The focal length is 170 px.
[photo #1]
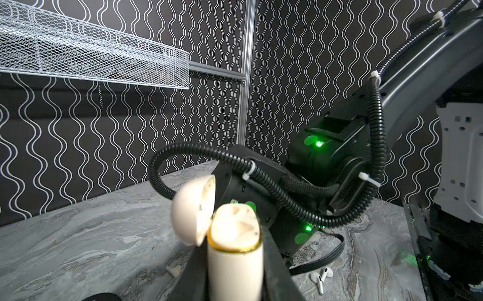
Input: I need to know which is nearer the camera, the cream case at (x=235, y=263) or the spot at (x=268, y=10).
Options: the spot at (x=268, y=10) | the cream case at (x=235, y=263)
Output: the cream case at (x=235, y=263)
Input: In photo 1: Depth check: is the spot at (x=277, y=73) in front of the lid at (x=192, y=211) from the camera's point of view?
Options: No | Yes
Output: No
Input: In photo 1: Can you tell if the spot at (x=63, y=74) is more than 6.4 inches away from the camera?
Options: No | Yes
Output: Yes
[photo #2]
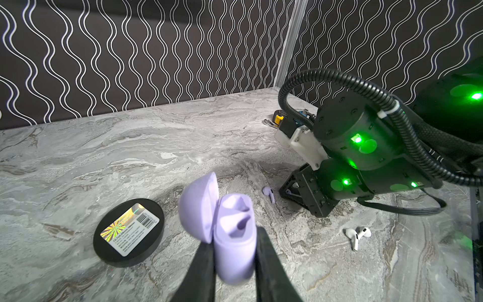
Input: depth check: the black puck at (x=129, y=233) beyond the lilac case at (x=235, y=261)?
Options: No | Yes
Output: Yes
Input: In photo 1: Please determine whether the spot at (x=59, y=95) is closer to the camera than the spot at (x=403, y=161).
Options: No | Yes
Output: Yes
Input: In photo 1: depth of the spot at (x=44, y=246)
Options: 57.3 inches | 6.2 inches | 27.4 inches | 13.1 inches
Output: 13.1 inches
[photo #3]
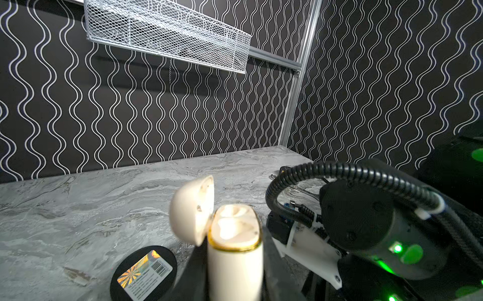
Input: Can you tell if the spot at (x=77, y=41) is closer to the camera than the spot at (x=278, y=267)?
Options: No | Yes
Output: No
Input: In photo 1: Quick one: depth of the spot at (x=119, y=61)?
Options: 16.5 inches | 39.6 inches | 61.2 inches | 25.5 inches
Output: 16.5 inches
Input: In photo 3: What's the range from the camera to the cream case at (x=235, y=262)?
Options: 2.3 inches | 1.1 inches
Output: 2.3 inches
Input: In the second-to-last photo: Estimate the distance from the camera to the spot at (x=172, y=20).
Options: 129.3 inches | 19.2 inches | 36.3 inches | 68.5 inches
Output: 19.2 inches
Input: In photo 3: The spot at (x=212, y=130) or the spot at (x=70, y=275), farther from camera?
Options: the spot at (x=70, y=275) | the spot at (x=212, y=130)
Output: the spot at (x=212, y=130)
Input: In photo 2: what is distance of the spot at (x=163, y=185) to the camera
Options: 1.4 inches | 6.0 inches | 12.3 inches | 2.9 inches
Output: 12.3 inches
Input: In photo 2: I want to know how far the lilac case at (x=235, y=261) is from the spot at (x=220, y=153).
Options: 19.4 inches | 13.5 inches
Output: 13.5 inches
